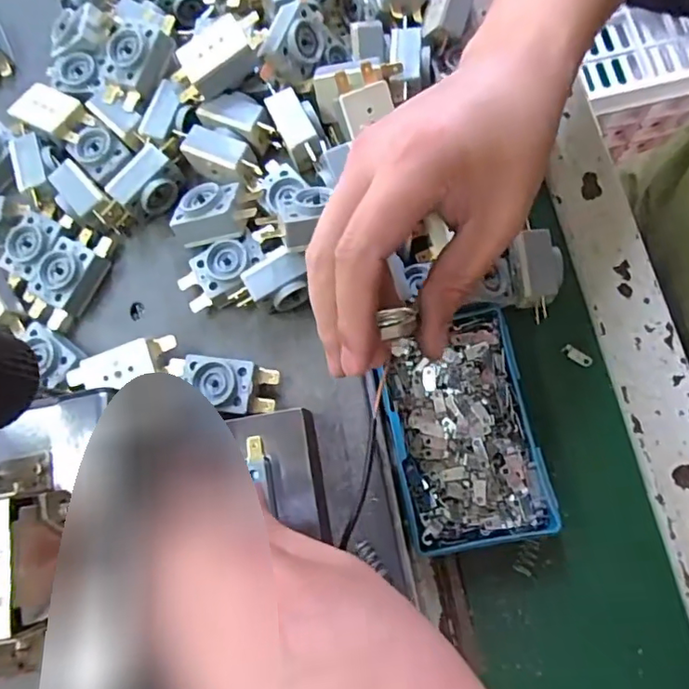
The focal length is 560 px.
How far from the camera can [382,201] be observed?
184 mm

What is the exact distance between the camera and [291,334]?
0.300 m

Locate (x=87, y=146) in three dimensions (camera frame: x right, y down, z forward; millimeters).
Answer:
(-151, -116, 317)

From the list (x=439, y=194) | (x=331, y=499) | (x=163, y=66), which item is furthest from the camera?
(x=163, y=66)

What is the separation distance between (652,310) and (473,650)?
201 mm

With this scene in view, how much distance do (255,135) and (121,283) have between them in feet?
0.381

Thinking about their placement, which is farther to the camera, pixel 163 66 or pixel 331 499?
pixel 163 66

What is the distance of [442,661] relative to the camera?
0.170 metres

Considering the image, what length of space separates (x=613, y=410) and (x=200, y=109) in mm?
282

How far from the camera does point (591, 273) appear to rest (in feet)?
1.041

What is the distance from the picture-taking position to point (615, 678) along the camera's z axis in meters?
0.280

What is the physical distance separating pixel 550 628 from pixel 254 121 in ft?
0.997

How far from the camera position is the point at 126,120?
0.311 metres

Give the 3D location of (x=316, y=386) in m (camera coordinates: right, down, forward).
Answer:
(-0.015, 0.022, 0.293)

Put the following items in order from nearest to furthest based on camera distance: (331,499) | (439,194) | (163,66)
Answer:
(439,194), (331,499), (163,66)

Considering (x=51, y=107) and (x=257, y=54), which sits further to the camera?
(x=51, y=107)

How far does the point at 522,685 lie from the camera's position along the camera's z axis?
0.919 ft

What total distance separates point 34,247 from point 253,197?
129mm

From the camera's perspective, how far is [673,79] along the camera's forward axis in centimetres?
56.9

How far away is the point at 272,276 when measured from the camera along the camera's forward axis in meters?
0.281

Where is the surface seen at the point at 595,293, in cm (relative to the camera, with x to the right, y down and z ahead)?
(14.0, -2.9, 31.4)

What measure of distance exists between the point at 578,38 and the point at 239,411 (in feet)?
0.729

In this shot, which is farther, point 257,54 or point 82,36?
point 82,36
